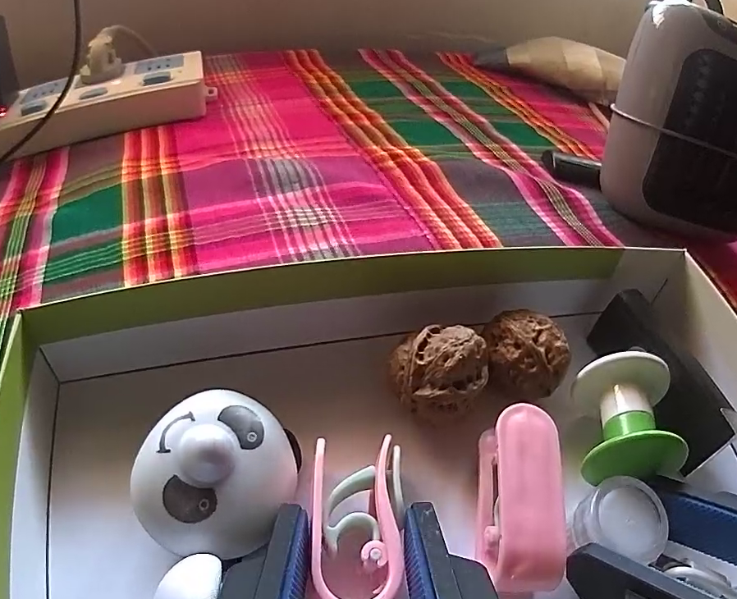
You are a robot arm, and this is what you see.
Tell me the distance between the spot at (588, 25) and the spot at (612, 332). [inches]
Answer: It's about 19.7 in.
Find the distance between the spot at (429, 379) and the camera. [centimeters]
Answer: Depth: 13.3 cm.
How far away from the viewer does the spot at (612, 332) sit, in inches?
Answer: It's roughly 6.5 in from the lens.
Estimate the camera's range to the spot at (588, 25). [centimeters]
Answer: Its depth is about 49.1 cm.
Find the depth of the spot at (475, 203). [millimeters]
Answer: I'd say 245 mm.
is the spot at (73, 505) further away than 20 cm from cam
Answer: No
